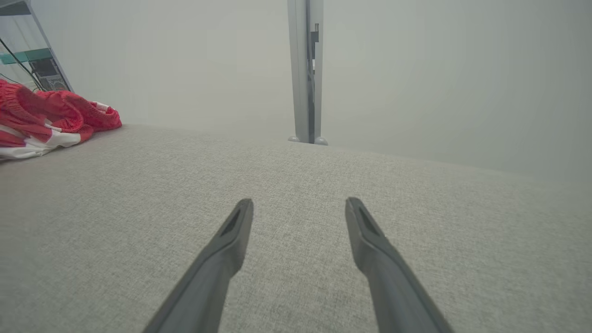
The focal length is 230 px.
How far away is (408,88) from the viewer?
0.474 meters

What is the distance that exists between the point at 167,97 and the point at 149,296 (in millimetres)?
713

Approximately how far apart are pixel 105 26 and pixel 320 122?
65.6 centimetres

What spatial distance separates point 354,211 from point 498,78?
49.9 centimetres

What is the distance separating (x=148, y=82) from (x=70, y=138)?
42.9 cm

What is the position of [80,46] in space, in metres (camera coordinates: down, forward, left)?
(-0.365, 0.675, 0.666)

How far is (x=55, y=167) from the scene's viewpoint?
27.9 cm

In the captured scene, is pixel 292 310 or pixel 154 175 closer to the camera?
pixel 292 310

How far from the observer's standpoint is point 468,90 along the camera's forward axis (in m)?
0.435

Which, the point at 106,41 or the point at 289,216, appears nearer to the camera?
the point at 289,216

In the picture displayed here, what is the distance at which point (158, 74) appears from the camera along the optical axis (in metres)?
0.664

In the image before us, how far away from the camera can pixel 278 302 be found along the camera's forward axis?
0.125m

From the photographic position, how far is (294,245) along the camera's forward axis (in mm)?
157

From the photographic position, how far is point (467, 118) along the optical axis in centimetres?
46.0

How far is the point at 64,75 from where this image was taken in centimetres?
76.5

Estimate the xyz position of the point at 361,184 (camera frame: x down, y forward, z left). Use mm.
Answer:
(19, 226, -65)

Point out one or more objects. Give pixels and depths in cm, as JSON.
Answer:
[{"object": "grey post", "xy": [305, 69], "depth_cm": 53.7}]

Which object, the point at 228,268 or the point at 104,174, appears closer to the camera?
the point at 228,268
